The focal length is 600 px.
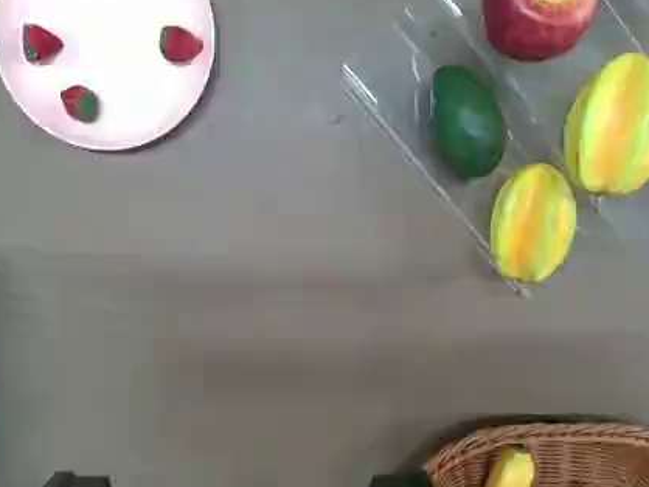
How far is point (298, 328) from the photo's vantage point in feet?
2.000

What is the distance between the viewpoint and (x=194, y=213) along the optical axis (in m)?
0.585

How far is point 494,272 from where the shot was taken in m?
0.619

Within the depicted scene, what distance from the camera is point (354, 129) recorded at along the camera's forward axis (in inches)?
23.14

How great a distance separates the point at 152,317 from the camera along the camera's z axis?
0.595 metres

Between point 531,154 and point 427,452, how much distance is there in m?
0.326

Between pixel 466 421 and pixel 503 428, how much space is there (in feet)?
0.206

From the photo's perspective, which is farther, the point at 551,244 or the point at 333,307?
the point at 333,307

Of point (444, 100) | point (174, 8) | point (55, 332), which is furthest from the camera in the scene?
point (55, 332)

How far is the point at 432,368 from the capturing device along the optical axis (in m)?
0.628

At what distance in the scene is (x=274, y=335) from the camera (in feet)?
1.996

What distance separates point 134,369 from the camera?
60.1cm

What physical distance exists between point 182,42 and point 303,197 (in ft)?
0.584

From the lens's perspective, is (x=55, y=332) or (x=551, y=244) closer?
(x=551, y=244)

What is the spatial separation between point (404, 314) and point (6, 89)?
0.441 m

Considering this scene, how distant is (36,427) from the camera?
0.600 metres

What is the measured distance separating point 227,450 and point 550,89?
1.593 ft

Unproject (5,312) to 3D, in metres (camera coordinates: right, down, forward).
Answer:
(-0.323, 0.069, 0.581)

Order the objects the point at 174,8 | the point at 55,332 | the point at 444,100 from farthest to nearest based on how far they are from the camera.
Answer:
the point at 55,332 > the point at 174,8 > the point at 444,100

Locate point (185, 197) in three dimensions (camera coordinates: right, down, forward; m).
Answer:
(-0.136, -0.044, 0.582)

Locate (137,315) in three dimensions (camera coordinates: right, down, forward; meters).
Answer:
(-0.190, 0.073, 0.593)

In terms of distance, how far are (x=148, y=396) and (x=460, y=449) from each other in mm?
320
